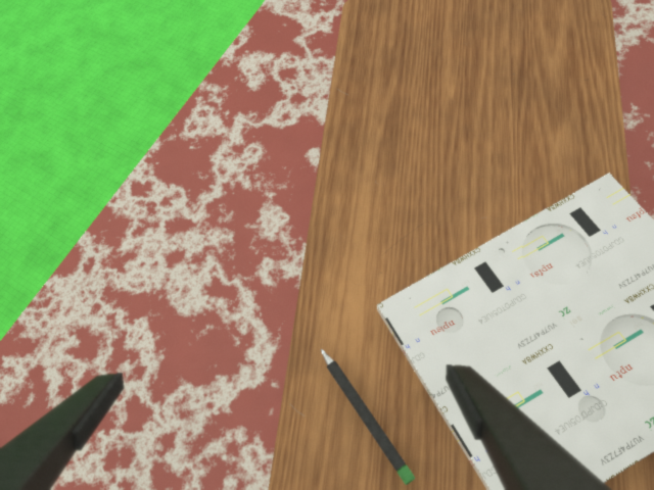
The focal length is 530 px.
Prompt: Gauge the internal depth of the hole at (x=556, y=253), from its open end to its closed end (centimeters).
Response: 0.4

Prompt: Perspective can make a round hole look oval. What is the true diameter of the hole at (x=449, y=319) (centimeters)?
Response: 2.0

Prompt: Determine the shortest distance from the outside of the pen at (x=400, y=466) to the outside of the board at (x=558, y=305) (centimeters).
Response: 3.9

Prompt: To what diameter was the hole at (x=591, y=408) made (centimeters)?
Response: 1.7

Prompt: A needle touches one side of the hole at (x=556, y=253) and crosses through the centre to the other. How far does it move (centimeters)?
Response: 5.0

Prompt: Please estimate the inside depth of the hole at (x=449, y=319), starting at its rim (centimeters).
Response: 0.5

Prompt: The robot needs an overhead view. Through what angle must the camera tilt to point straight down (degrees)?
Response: 24

